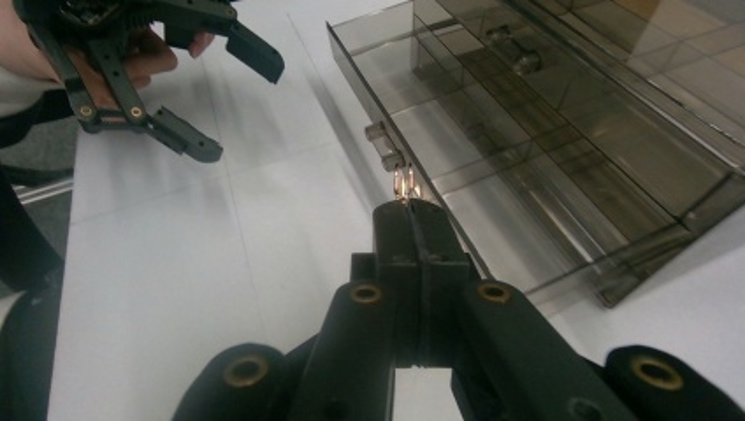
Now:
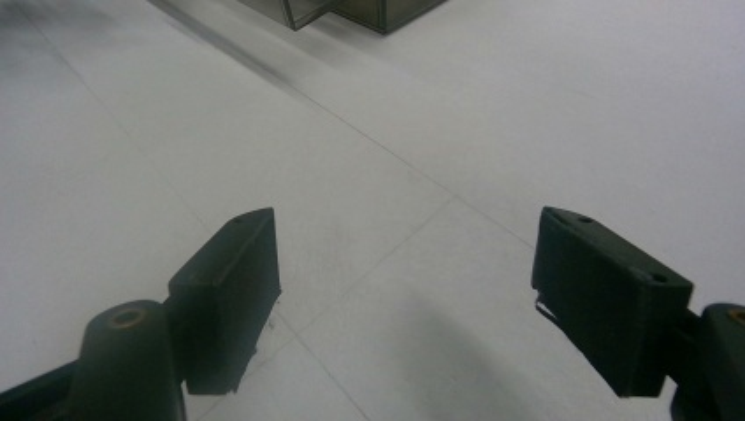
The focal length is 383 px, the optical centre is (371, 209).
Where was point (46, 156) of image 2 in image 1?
[188, 366]
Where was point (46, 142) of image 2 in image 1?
[192, 341]
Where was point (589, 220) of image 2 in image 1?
on the gripper
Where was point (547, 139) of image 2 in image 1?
out of view
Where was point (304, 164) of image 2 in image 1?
out of view
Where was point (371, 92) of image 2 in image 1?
out of view
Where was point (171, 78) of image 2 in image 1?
[332, 279]
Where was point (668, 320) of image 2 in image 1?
on the gripper
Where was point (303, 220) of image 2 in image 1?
out of view
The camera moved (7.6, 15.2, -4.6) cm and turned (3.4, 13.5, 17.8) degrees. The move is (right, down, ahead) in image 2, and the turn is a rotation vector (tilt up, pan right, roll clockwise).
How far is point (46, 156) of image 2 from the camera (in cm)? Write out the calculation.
In image 1: (188, 366)
Lens distortion: small
Corrected for the turn = (188, 366) rotated by (-3.4, -13.5, -17.8) degrees = (129, 491)
Disparity in y = 491 - 156 = 335 px
Pixels from centre = 491 - 209 = 282 px
Depth = (focal length · move down - pixels from centre · move ahead) / disparity = (383 · 15.2 - 282 · (-4.6)) / 335 = (5821.6 - (-1297.2)) / 335 = 7118.8 / 335 = 21.3 cm
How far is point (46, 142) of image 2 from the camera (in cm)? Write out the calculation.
In image 1: (192, 341)
Lens distortion: small
Corrected for the turn = (192, 341) rotated by (-3.4, -13.5, -17.8) degrees = (125, 461)
Disparity in y = 461 - 142 = 319 px
Pixels from centre = 461 - 209 = 252 px
Depth = (focal length · move down - pixels from centre · move ahead) / disparity = (383 · 15.2 - 252 · (-4.6)) / 319 = (5821.6 - (-1159.2)) / 319 = 6980.8 / 319 = 21.9 cm
